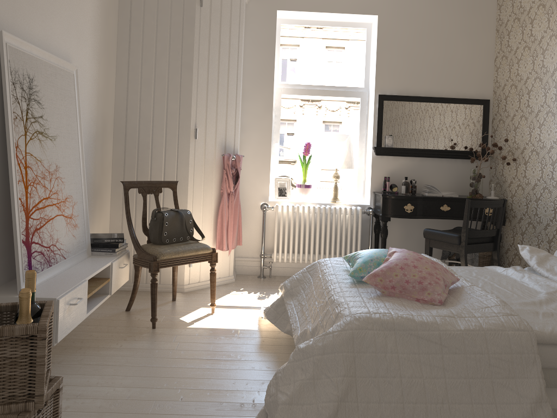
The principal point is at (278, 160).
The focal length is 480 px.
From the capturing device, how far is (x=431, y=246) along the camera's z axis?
149 inches

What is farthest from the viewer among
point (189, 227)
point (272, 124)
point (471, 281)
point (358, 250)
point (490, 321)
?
point (272, 124)

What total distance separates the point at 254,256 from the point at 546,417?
307 cm

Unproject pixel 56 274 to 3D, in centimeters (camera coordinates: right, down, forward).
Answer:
(-114, 58, 247)

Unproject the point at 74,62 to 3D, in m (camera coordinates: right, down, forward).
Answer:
(-1.27, -0.61, 2.98)

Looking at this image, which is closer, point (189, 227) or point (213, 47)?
point (189, 227)

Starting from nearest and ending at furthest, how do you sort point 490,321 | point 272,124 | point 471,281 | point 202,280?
1. point 490,321
2. point 471,281
3. point 202,280
4. point 272,124

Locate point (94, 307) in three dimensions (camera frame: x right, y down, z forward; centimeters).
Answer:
(-99, 79, 259)

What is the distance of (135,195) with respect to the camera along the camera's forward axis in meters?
3.82

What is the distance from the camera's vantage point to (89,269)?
263cm

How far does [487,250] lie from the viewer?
368cm

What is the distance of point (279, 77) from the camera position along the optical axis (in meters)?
4.77

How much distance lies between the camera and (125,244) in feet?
10.4

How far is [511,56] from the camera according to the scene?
13.9ft

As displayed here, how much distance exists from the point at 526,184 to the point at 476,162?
23.2 inches

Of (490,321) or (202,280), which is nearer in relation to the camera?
(490,321)

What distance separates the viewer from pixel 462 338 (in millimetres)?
1755

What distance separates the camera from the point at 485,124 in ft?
14.9

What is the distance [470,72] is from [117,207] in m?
3.39

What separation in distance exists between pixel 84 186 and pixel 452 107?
3.31m

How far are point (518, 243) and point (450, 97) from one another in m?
1.44

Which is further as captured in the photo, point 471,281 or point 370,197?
point 370,197

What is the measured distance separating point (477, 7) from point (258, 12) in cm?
207
